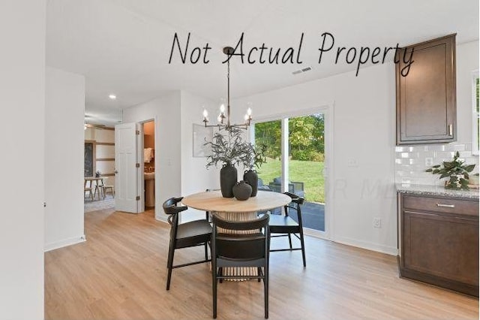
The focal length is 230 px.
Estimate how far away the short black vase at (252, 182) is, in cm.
237.7
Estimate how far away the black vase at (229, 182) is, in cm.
231.6
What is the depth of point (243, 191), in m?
2.15
